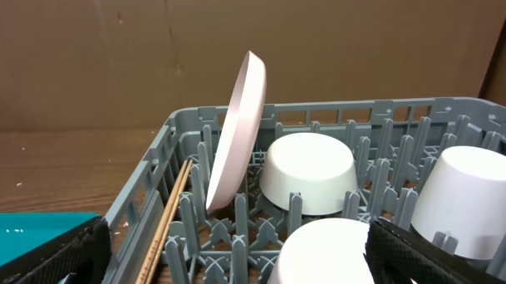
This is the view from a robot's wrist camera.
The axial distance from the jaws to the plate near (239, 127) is 13.6 cm.
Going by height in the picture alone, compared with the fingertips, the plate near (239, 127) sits higher.
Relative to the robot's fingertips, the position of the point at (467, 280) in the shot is lower.
